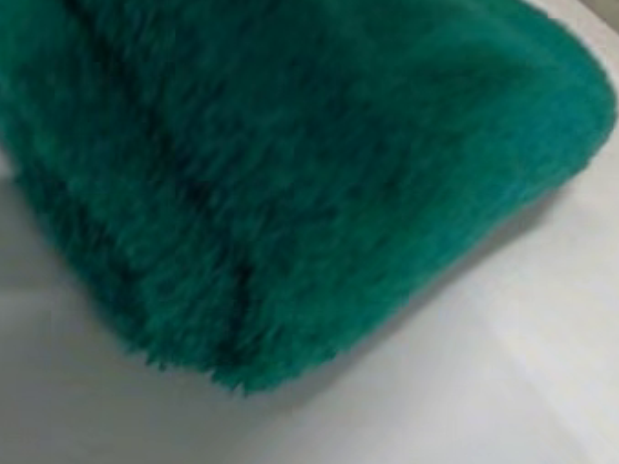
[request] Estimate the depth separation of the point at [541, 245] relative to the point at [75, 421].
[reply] 101 millimeters
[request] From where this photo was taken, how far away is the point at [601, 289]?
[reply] 240 millimeters
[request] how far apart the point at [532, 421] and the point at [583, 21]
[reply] 550 millimeters
